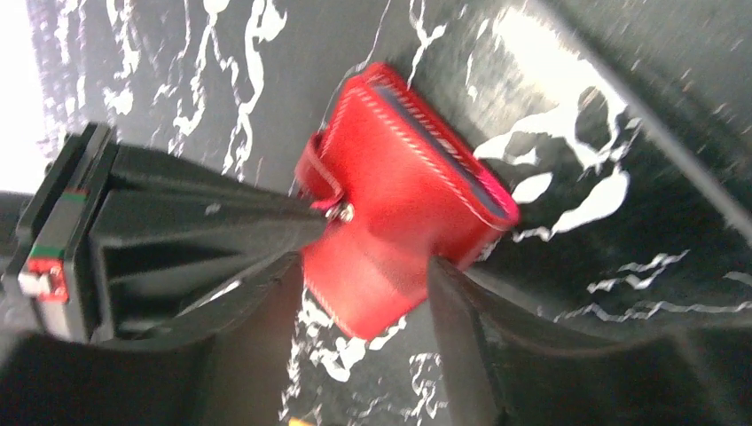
gripper tip distance to the small red folding card holder seen at (416, 203) = 32 mm
